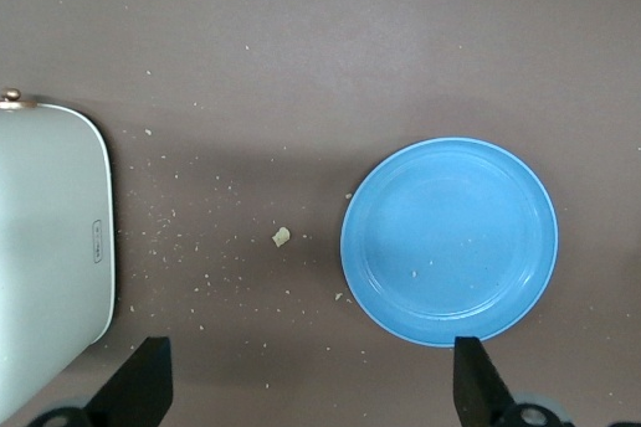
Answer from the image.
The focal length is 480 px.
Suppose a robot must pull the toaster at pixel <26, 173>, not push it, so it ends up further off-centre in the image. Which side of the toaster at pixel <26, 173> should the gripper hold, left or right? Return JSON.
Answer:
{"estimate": "left"}
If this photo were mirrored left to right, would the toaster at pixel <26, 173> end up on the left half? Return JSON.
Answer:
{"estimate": "no"}
